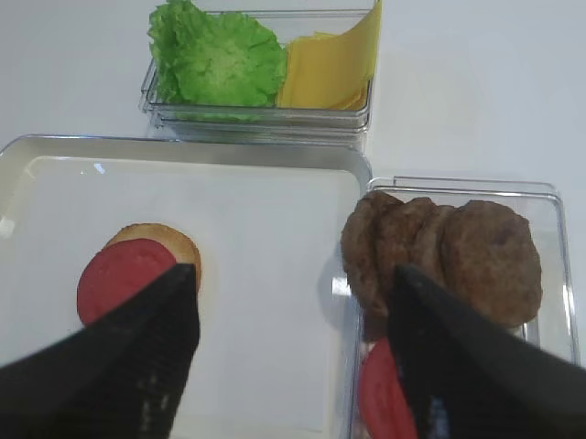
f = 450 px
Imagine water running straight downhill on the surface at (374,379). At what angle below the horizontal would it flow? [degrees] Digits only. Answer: 18
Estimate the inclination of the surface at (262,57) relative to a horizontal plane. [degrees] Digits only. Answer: 1
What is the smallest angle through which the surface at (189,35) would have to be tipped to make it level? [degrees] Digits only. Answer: 63
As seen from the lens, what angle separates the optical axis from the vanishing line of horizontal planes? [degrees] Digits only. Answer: 65
